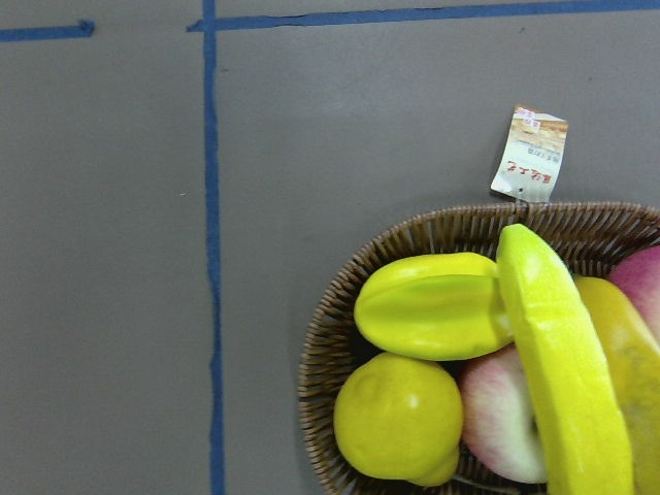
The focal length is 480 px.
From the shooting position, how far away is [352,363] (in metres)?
0.326

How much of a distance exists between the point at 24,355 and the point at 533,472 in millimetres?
341

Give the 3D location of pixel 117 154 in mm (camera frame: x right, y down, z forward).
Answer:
(-159, -68, 355)

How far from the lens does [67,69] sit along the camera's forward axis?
14.22 inches

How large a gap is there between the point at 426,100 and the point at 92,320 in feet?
0.968

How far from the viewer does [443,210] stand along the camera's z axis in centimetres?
30.6

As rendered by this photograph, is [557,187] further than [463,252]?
Yes

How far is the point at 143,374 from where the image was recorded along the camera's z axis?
33.8cm

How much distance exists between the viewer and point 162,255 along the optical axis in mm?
347

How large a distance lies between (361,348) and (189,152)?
0.627 feet

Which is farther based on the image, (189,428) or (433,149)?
(433,149)

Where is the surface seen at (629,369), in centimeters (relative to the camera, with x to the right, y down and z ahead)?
(15.7, 6.5, 25.0)

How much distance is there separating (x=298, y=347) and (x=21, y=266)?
8.23 inches

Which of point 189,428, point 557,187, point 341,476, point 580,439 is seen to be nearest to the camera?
point 580,439

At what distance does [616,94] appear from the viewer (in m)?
0.368

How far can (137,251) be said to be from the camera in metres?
0.347

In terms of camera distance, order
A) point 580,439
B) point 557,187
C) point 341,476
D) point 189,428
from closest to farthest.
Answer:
point 580,439, point 341,476, point 189,428, point 557,187

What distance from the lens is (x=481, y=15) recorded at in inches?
14.70

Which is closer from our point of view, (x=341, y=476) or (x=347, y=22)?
(x=341, y=476)

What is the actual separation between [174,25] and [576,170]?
327 mm

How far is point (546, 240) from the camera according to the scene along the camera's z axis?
0.331 metres

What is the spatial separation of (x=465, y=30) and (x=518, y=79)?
0.185 ft

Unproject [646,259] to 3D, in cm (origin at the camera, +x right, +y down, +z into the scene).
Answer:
(19.5, 0.8, 29.4)
